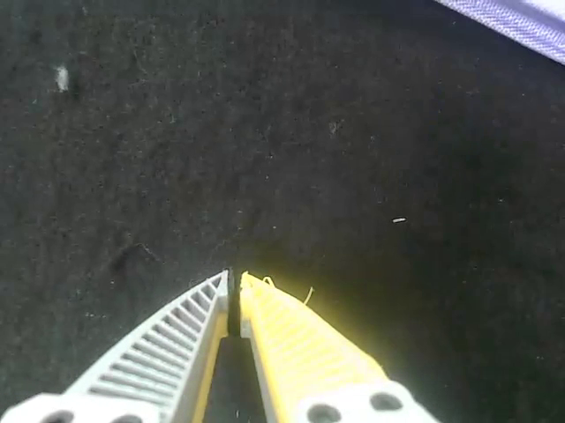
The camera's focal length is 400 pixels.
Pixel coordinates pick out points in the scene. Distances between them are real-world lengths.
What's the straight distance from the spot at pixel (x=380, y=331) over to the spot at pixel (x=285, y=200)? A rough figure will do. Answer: Roughly 6 centimetres.
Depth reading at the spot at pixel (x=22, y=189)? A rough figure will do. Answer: Roughly 16 centimetres.
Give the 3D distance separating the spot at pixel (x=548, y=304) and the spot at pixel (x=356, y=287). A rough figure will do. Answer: Roughly 7 centimetres.
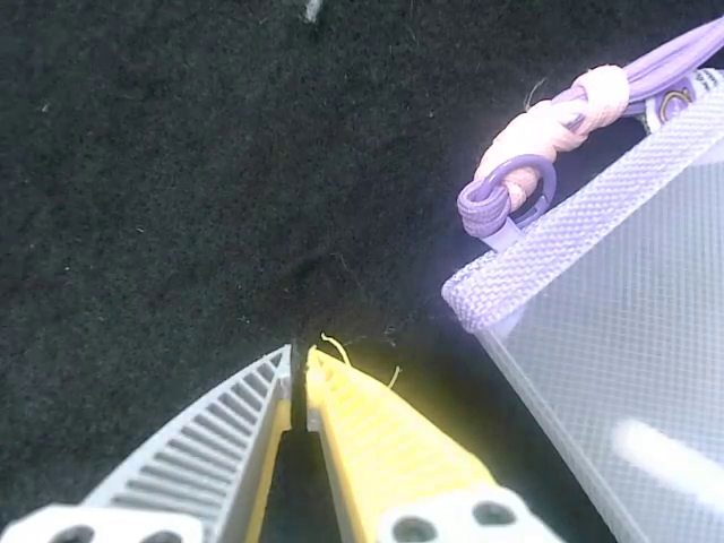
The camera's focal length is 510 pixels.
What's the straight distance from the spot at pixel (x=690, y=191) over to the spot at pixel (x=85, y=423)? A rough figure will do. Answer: Roughly 20 centimetres.
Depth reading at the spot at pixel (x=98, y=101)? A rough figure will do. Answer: Roughly 16 centimetres.
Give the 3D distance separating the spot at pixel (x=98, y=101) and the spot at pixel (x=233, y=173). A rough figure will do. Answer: Roughly 5 centimetres.
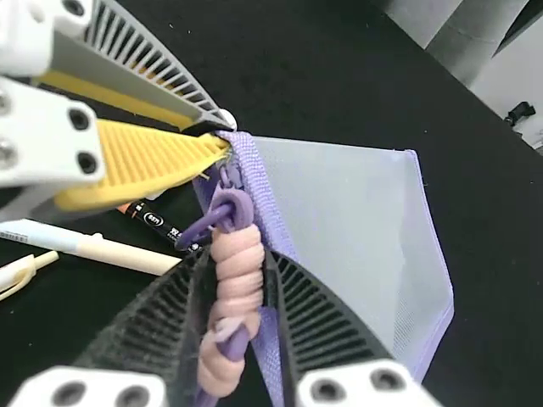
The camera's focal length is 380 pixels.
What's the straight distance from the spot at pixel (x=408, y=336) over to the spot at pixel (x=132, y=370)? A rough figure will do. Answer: Roughly 23 centimetres.
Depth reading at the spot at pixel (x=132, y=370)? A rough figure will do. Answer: Roughly 8 centimetres.
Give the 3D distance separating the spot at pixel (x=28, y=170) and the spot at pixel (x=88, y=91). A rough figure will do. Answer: Roughly 5 centimetres.
